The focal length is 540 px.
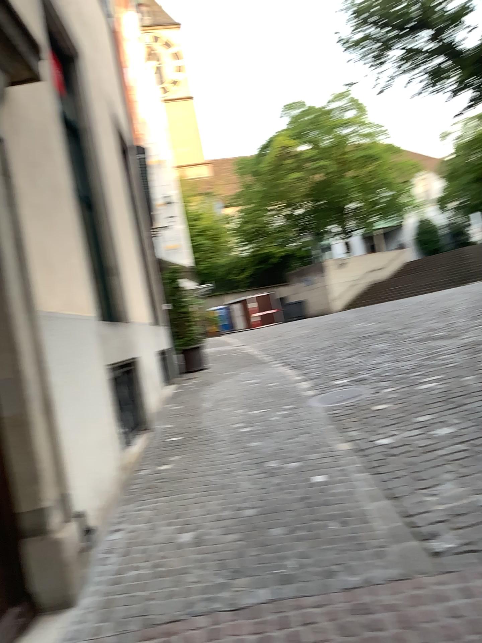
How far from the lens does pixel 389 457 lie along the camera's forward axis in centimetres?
393

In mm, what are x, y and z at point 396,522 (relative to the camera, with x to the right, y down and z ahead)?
(846, 1108, 2936)

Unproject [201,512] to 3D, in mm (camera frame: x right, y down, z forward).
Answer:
(-273, 1280, 3568)

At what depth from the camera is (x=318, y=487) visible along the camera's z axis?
3.62 meters

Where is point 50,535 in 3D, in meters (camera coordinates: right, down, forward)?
(-0.97, 1.09, 2.72)

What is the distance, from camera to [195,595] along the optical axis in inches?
103

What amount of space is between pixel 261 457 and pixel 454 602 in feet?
7.83

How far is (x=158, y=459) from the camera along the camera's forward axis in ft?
16.4

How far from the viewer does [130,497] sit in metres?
4.12

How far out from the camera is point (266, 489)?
12.3 ft

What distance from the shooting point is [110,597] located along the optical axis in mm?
2727

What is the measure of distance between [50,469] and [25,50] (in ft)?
7.75

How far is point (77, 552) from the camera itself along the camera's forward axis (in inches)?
111

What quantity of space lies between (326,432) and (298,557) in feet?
6.97

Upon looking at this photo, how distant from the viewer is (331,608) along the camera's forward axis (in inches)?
91.0
